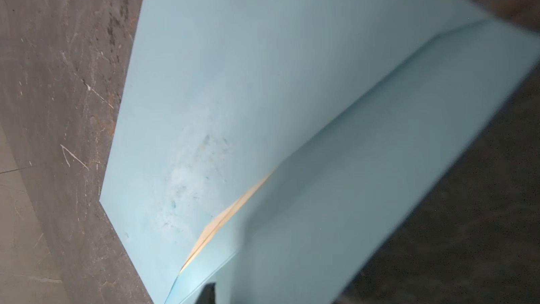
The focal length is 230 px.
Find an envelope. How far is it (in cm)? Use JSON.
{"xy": [316, 83], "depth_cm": 6.9}
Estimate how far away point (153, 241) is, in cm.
16.0
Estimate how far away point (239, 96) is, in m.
0.087
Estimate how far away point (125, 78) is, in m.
0.134
